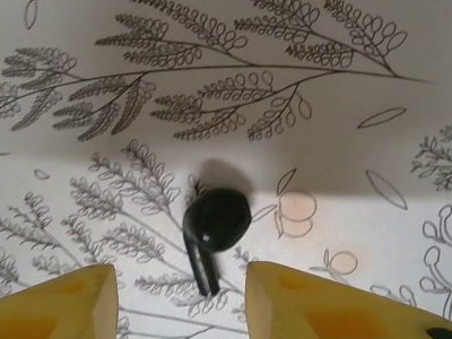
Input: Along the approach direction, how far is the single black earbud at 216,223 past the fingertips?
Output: 1.6 centimetres
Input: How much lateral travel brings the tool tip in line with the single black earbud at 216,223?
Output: 0.9 centimetres to the right
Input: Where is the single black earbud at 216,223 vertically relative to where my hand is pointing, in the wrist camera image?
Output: 0.3 centimetres up
